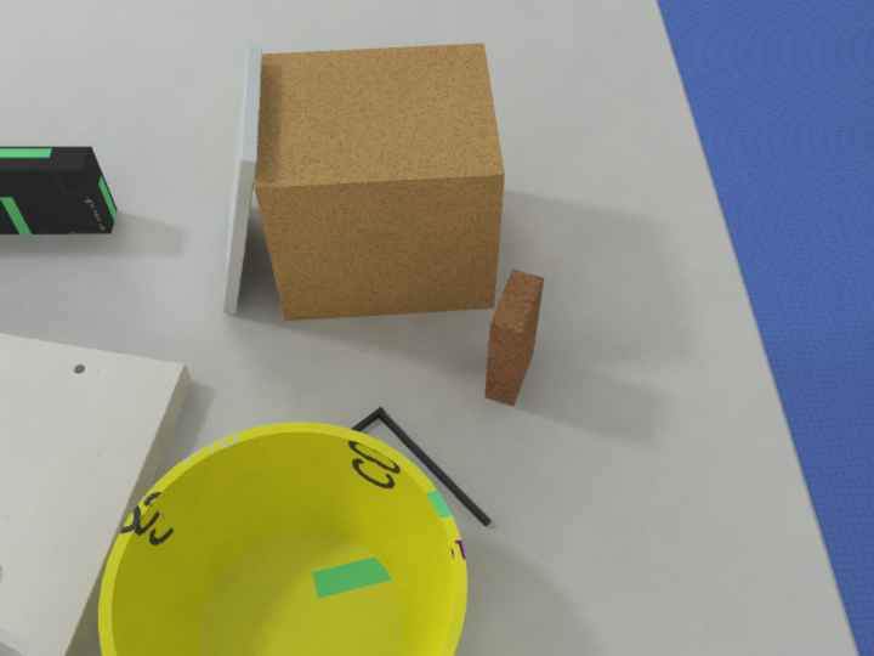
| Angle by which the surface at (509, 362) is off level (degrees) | 90 |
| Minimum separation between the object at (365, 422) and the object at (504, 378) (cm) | 4 |
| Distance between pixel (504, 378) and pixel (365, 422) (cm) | 6 |
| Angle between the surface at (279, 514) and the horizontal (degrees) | 59 |
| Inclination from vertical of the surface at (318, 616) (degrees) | 90 |
